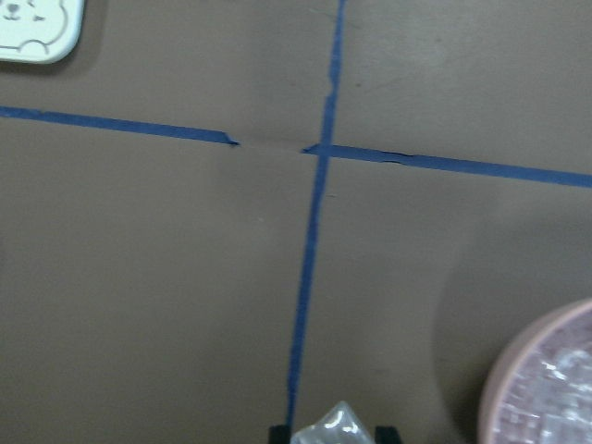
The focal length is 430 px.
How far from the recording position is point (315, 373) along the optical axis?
34.8 cm

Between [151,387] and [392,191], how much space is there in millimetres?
261

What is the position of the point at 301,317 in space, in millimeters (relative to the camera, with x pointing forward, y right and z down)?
(352, 3, 80)

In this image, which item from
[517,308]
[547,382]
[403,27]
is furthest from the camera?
[403,27]

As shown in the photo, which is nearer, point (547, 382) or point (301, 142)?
point (547, 382)

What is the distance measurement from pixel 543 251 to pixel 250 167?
0.800 feet

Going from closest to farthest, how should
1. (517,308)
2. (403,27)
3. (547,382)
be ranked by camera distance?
(547,382), (517,308), (403,27)

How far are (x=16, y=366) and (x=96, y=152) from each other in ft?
0.668

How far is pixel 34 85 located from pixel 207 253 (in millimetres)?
226

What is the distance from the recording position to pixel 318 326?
1.148 feet

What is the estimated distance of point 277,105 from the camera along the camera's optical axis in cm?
36.4

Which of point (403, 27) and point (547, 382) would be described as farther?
point (403, 27)

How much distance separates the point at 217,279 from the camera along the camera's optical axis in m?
0.362

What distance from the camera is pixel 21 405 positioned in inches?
14.77

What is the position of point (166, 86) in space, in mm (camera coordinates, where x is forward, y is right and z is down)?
(376, -114, -118)

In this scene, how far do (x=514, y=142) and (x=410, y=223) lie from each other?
0.104 m

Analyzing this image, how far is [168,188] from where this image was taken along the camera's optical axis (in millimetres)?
371

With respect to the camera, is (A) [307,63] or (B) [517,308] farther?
(A) [307,63]

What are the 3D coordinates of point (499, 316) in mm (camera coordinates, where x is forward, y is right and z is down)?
(334, 158, 75)

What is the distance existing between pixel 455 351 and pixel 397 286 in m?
0.067

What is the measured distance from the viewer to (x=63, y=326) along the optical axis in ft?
1.230

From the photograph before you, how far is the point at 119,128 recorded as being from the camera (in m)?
0.379

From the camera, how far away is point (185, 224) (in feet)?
1.206
